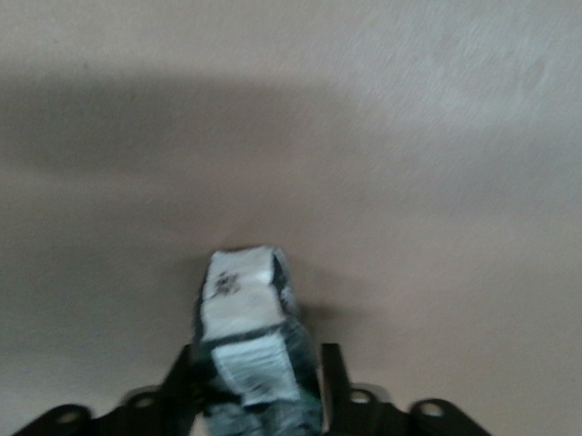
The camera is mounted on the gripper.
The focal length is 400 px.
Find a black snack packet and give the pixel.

<249, 330>

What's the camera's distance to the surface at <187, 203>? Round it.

approx. 15 cm

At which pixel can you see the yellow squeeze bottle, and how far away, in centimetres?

I don't see any yellow squeeze bottle in this image.

